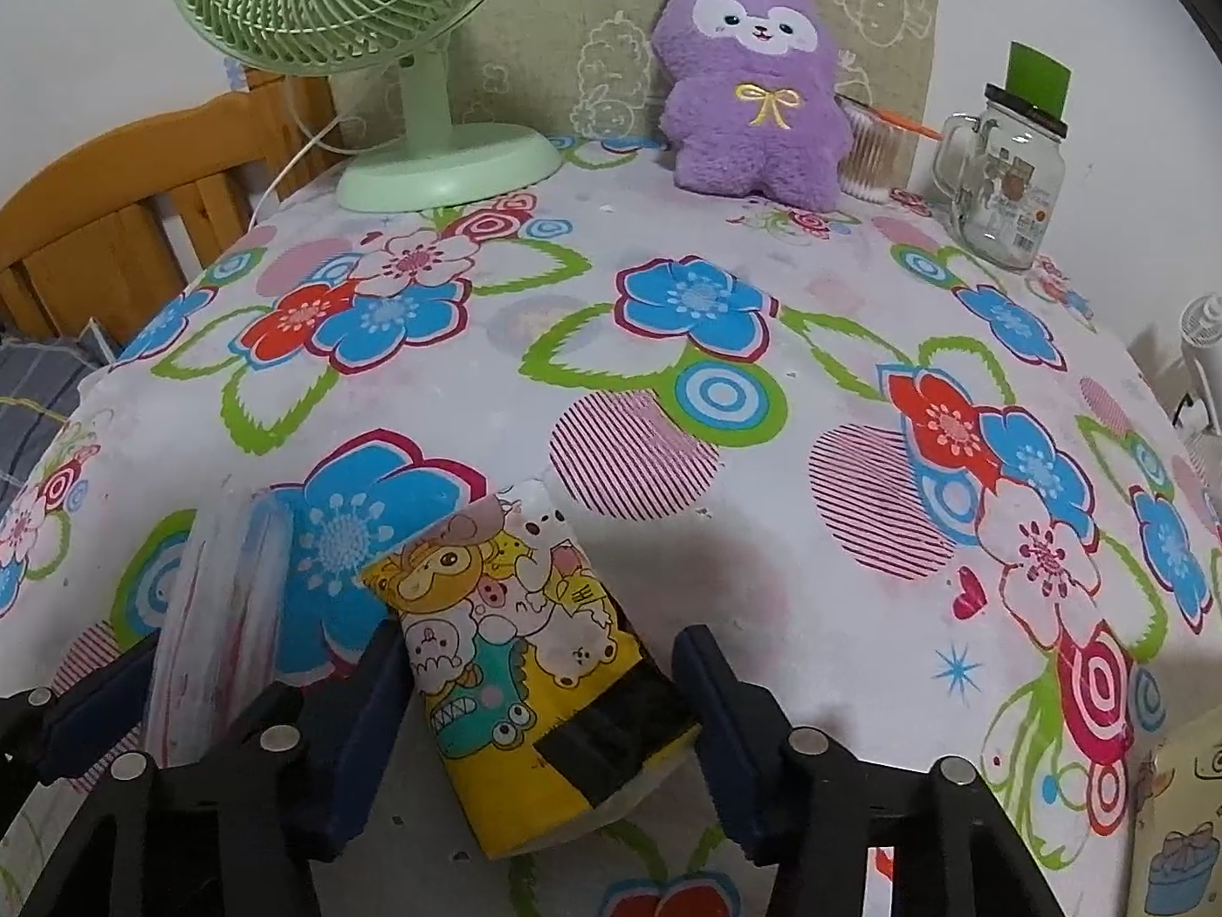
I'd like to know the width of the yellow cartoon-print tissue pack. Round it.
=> 0.05 m
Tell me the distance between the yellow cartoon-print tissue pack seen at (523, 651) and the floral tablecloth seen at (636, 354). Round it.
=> 0.13 m
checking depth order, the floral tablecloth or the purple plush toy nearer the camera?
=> the floral tablecloth
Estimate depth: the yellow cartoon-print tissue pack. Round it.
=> 0.11 m
